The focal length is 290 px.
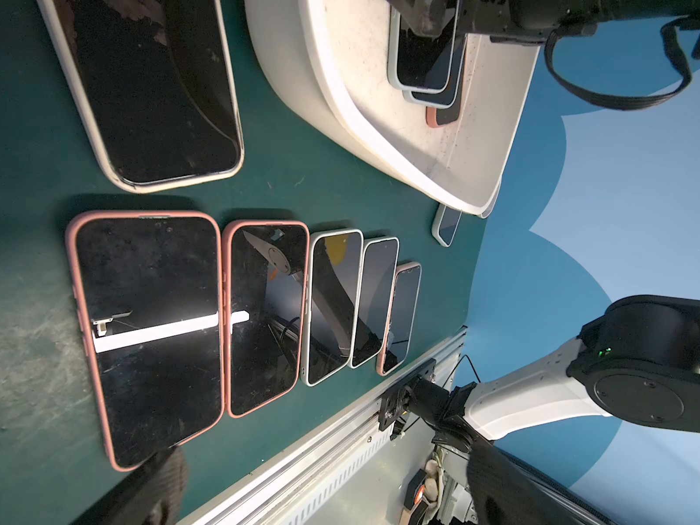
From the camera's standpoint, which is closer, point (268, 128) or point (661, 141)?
point (268, 128)

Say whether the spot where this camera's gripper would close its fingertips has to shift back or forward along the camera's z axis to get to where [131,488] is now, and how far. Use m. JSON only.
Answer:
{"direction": "back", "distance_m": 0.028}

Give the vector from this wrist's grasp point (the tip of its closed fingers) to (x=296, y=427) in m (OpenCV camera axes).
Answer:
(-0.052, 0.112, 0.216)

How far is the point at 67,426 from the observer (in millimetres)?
142

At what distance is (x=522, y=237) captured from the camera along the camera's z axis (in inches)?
27.52

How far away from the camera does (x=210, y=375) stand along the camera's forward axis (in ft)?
0.649

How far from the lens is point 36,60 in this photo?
114 mm

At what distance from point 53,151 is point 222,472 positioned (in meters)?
0.245

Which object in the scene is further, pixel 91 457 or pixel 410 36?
pixel 410 36

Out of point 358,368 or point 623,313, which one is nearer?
point 623,313

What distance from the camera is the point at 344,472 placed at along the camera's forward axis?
1.371 ft

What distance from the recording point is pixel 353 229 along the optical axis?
29.2cm

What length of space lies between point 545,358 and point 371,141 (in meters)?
0.329

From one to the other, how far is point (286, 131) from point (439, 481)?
0.926 metres

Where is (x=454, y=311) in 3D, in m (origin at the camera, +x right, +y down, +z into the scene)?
(0.226, 0.104, 0.659)

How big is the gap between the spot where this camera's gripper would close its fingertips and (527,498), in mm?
54

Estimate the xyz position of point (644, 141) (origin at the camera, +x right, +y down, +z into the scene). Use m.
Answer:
(0.526, -0.202, 0.589)

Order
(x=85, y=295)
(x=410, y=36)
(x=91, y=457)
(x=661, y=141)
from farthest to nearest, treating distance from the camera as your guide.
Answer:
1. (x=661, y=141)
2. (x=410, y=36)
3. (x=91, y=457)
4. (x=85, y=295)

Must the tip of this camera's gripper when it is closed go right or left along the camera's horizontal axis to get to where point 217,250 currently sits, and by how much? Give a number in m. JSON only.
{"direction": "left", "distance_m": 0.078}

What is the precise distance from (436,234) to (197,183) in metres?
0.366

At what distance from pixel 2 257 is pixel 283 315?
0.163 meters

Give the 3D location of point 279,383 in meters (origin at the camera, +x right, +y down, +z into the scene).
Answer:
(-0.064, 0.103, 0.256)

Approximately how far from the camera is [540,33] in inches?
7.94

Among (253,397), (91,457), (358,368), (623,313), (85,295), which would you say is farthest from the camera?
(358,368)

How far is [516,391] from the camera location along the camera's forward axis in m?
0.367

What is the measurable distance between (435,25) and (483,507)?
0.256m

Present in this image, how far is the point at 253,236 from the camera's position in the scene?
0.202 metres
